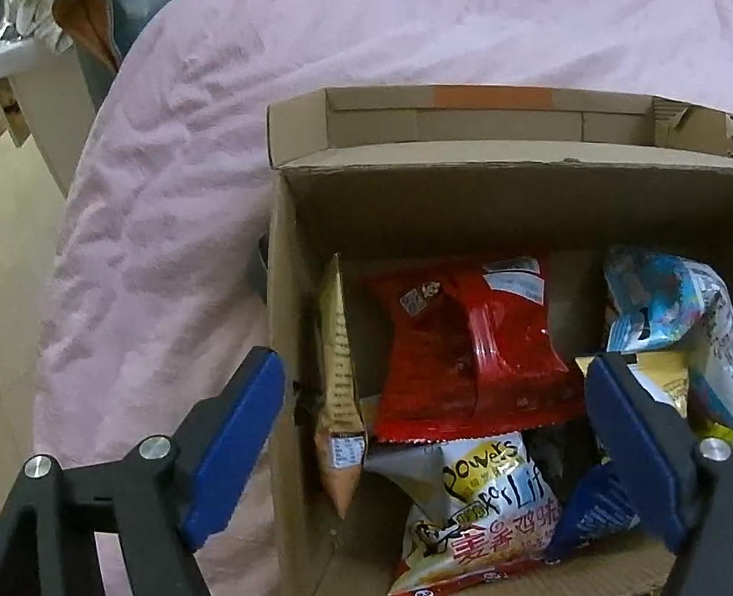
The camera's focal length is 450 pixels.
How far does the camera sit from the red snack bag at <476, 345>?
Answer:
19.4 cm
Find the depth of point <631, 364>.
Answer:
16.2 cm
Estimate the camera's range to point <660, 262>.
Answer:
19.9 cm
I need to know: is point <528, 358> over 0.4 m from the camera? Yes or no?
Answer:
No
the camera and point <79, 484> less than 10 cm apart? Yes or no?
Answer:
Yes
